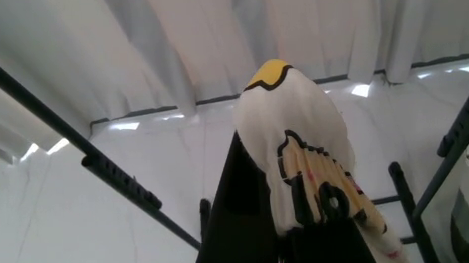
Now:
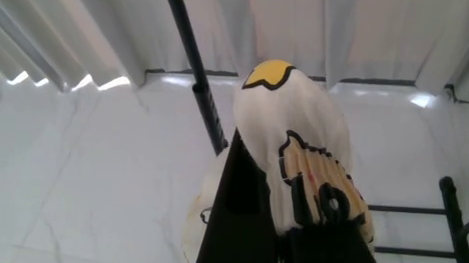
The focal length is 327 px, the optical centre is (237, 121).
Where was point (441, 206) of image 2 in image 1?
[394, 192]
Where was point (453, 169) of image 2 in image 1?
[399, 153]
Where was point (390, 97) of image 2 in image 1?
[329, 94]
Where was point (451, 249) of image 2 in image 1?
[410, 233]
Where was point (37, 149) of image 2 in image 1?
out of view
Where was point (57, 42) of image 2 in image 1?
out of view
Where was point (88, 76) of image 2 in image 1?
[33, 144]
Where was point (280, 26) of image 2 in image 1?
[204, 53]
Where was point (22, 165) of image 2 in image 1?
out of view
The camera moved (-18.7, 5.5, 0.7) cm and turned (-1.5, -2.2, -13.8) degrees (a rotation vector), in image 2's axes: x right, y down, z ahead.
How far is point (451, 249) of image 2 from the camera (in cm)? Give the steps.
In image 1: (410, 233)
Lens distortion: small
Corrected for the turn = (410, 233) rotated by (1.5, 2.2, 13.8) degrees = (393, 265)
Parallax in x = 393 − 451 = -58 px
Pixels from centre = 393 − 237 = 156 px
Depth = (focal length × move right − pixels from centre × move ahead) ÷ parallax = (327 × (-18.7) − 156 × 0.7) ÷ (-58) = (-6114.9 − 109.2) ÷ (-58) = -6224.1 ÷ (-58) = 107.3 cm
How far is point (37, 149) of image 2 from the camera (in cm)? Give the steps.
In image 1: out of view, so can't triangulate
Depth ≈ 146.7 cm
